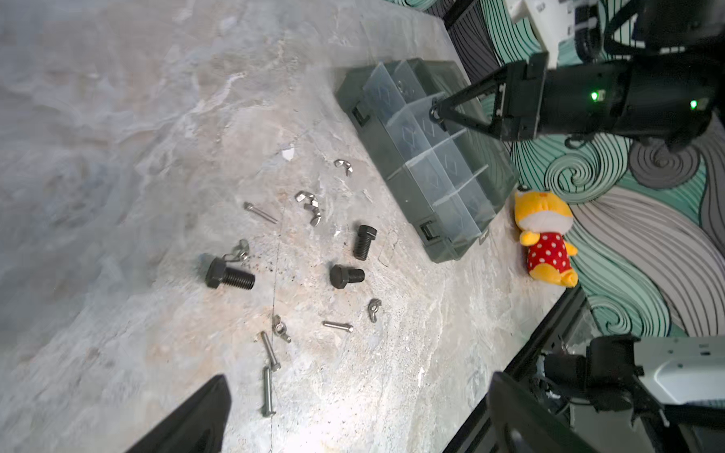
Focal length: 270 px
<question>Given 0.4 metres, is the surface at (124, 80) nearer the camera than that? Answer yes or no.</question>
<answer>yes</answer>
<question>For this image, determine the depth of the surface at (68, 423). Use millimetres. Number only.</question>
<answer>186</answer>
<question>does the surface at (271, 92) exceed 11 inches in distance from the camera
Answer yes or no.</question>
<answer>yes</answer>
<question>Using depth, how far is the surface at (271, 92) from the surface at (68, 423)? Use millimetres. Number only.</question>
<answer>352</answer>
